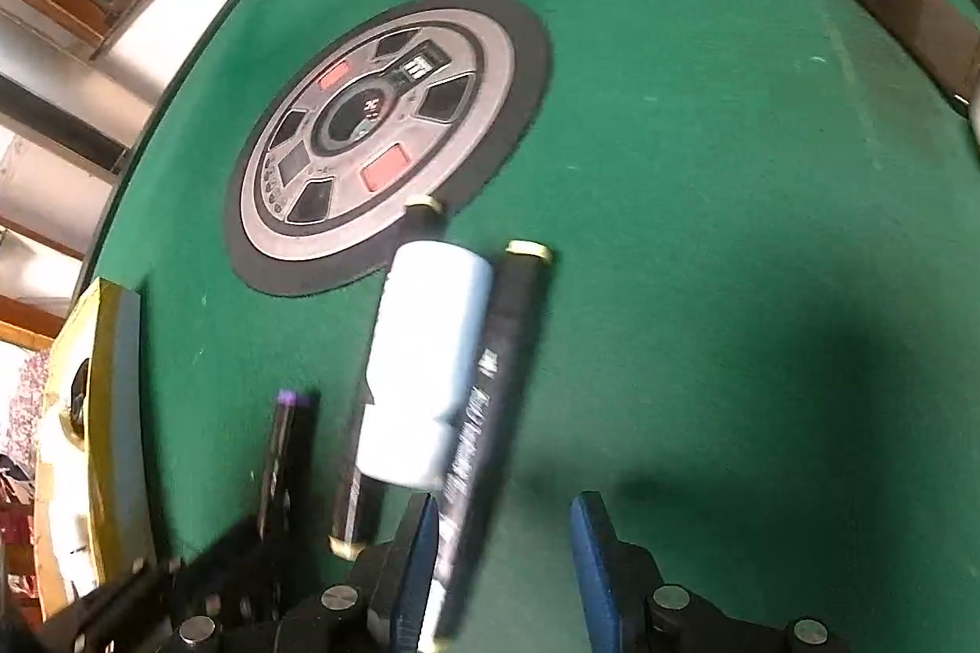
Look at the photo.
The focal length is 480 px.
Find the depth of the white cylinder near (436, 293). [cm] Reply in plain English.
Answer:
Measured from the camera, the white cylinder near (436, 293) is 14.6 centimeters away.
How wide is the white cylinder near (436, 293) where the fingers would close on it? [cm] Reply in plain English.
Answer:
A gripper closing on the white cylinder near (436, 293) needs an opening of about 3.3 centimeters.
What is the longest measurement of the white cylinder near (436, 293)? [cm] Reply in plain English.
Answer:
The true length of the white cylinder near (436, 293), not its pixel size, is 7.9 centimeters.
